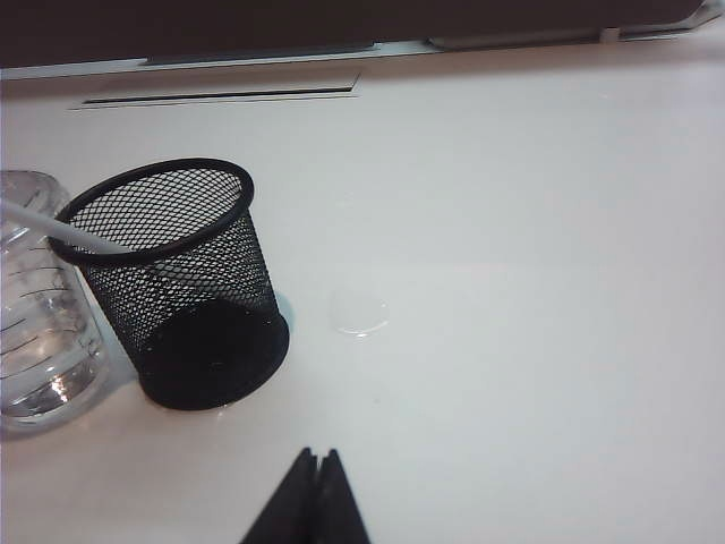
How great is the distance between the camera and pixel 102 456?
246mm

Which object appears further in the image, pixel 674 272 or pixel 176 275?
pixel 674 272

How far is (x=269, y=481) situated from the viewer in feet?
0.746

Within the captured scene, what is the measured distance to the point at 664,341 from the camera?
10.56 inches

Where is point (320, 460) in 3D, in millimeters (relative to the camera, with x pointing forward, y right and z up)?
(234, -22, -86)

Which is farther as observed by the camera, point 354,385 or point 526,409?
point 354,385

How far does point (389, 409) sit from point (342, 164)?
27.7 cm

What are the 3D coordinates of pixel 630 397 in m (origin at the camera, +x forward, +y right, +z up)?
(0.243, 0.123, -0.060)

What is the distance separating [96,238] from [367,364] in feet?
0.469

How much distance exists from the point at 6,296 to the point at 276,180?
0.265 meters

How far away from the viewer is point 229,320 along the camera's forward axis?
0.255m

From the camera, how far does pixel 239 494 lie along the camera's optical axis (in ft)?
0.733

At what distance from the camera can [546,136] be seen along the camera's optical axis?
1.556 ft

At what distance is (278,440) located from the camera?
0.798ft

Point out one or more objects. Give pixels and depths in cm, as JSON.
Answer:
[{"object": "straw", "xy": [62, 230], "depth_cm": 21.5}]

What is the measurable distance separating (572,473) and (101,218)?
0.246 meters

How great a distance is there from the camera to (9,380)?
24.3 cm

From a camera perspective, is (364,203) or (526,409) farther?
(364,203)
